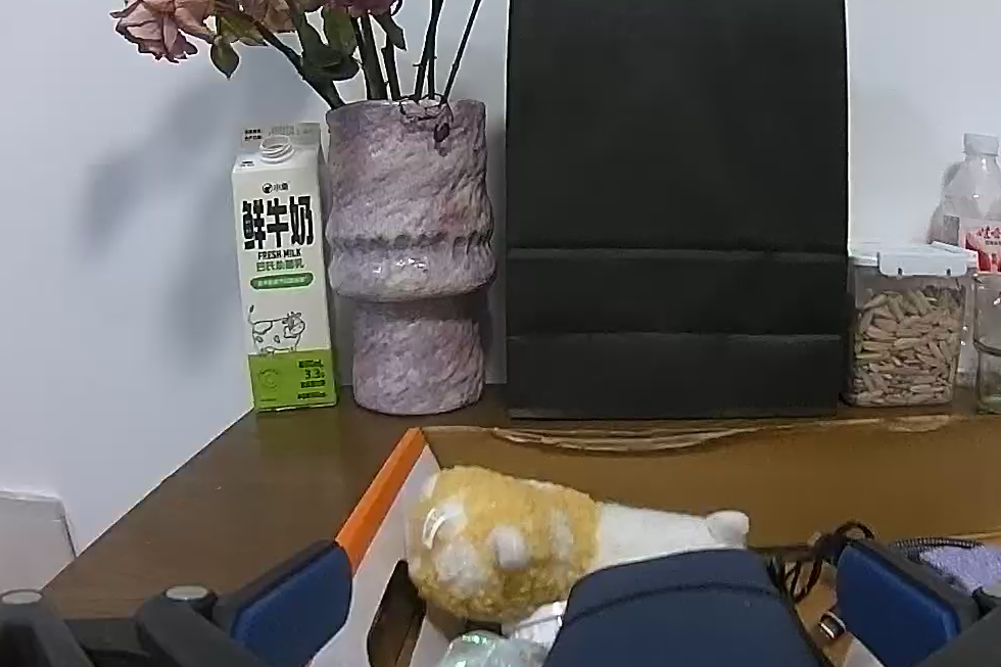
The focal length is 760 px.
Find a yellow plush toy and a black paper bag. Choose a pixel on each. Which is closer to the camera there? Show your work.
Yellow plush toy: pixel (496, 548), depth: about 23.8 cm
Black paper bag: pixel (672, 124), depth: about 53.8 cm
Depths: 23.8 < 53.8
Closer: yellow plush toy
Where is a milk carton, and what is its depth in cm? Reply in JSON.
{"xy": [275, 174], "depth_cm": 56.0}
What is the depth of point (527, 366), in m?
0.57
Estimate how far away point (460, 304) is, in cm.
58.9
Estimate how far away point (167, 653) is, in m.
0.07
